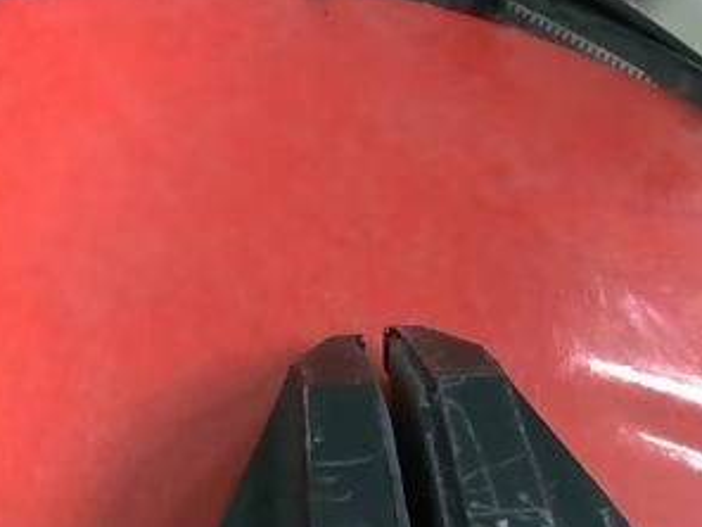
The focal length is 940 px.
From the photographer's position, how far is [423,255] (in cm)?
12.0

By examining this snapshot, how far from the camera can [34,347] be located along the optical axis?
3.94 inches

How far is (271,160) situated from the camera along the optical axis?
0.12 metres

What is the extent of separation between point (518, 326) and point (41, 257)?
58 mm

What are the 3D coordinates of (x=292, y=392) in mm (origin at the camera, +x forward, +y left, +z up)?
(87, 5, -12)

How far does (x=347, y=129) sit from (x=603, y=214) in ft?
0.12

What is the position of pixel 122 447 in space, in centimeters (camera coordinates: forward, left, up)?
(9.7, 2.4, -1.9)

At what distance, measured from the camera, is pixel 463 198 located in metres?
0.13

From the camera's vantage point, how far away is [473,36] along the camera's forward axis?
14.3 cm

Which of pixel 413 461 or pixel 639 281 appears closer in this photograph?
pixel 413 461

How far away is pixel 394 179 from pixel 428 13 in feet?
0.11

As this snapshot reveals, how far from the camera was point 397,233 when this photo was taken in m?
0.12

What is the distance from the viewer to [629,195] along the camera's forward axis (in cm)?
13.4

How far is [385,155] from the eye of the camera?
126 millimetres

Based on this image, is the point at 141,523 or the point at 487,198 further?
the point at 487,198

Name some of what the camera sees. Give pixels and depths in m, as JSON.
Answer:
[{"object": "table tennis paddle", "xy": [124, 371], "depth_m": 0.101}]

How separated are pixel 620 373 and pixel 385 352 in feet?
0.11
